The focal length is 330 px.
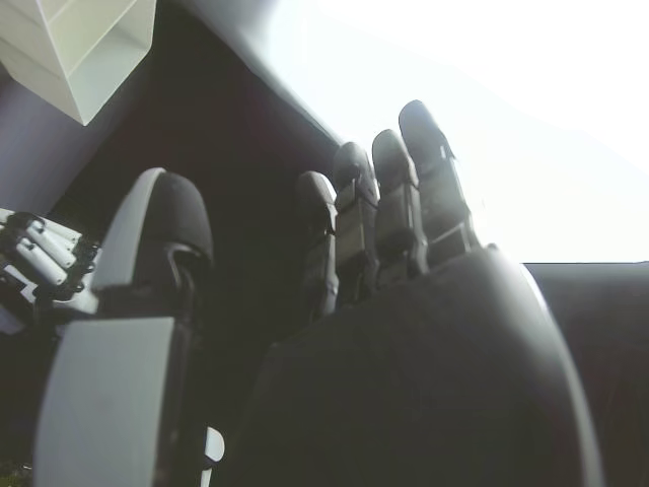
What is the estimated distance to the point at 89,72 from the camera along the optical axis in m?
0.34

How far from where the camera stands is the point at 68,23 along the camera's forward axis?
0.26 m

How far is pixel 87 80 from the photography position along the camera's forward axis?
34.2cm

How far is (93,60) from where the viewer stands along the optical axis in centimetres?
34.7

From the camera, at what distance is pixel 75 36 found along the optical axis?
0.26 meters

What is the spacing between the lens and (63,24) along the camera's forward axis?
0.26 meters

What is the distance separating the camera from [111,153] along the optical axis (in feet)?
2.53
